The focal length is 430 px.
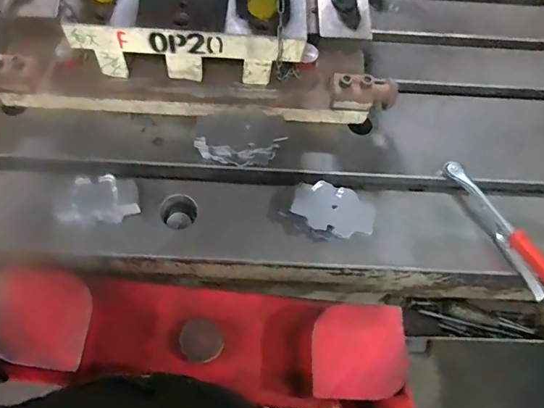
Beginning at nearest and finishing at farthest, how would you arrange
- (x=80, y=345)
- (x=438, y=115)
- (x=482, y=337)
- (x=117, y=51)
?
(x=80, y=345) → (x=117, y=51) → (x=438, y=115) → (x=482, y=337)

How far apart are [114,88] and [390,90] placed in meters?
0.410

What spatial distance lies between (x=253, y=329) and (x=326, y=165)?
263 mm

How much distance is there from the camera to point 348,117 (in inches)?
26.36

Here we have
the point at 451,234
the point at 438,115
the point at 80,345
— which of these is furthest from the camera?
the point at 438,115

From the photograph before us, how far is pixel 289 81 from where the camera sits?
0.669 metres

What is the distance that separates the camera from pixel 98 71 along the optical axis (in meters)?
0.635

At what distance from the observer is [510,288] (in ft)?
2.329

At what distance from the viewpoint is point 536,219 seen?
0.694 meters

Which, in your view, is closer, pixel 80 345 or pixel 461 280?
pixel 80 345

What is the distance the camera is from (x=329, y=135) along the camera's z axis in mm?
669

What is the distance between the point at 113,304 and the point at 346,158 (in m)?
0.407

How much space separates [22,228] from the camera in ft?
2.101

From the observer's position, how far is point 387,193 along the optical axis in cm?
65.2

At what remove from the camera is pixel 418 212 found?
0.653 metres

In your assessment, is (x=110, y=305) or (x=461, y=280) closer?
(x=110, y=305)

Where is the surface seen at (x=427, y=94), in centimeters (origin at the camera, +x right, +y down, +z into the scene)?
(25.5, -18.2, 73.7)

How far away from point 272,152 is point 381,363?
1.031 ft

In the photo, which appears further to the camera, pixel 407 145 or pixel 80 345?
pixel 407 145

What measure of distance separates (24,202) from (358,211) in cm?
50.6

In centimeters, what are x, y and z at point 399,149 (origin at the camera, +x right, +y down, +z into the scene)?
(19.5, -8.4, 68.1)

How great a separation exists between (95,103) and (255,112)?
24.4 cm

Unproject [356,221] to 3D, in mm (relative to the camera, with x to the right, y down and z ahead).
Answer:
(112, 23, 584)
